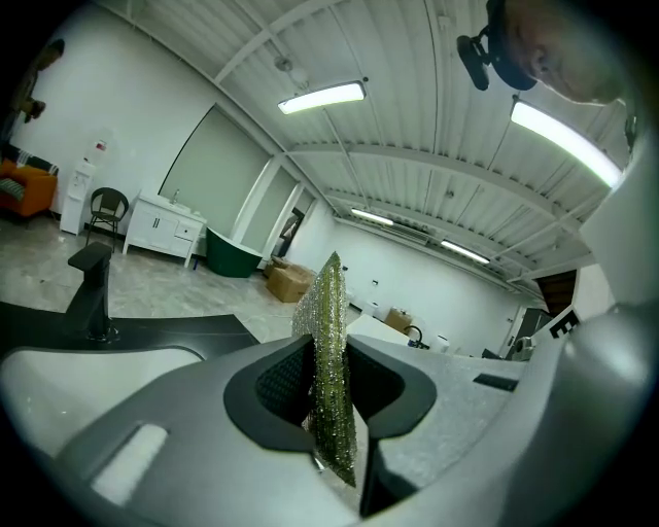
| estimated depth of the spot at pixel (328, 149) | 238.3 cm. |
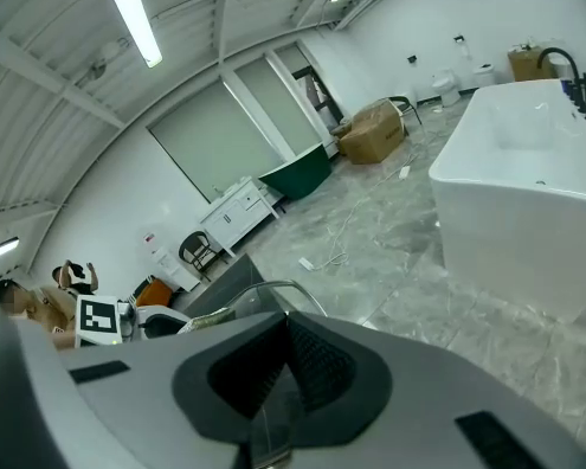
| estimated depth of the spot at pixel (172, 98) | 216.0 cm. |
